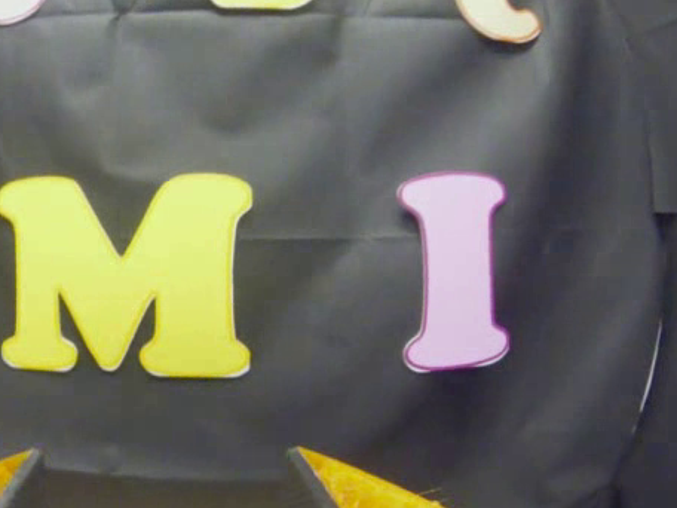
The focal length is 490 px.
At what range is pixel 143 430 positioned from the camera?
569 mm

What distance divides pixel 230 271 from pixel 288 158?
189 millimetres

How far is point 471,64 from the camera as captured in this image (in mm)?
729

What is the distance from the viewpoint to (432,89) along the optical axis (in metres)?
0.711

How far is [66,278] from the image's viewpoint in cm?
56.5

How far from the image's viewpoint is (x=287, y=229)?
0.635 m

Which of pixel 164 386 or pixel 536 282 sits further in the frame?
pixel 536 282

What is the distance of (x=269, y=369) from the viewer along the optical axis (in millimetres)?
615

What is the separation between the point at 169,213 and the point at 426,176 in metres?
0.362

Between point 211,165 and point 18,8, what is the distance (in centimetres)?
48.4

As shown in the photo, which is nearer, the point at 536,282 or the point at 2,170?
the point at 2,170

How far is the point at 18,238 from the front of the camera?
21.88 inches

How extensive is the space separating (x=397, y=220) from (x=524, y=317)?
266mm

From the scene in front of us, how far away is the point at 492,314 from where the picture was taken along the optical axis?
2.265 ft

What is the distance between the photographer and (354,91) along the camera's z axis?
0.686 metres

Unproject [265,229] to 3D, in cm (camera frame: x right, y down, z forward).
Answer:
(-9.4, -3.7, 62.8)

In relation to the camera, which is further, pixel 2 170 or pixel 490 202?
pixel 490 202

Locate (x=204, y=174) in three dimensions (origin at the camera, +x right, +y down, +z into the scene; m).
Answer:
(-0.172, -0.121, 0.620)

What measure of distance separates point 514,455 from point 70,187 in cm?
82.9

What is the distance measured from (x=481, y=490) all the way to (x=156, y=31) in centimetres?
96.6

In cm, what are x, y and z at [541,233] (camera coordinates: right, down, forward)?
(32.7, -4.0, 72.8)
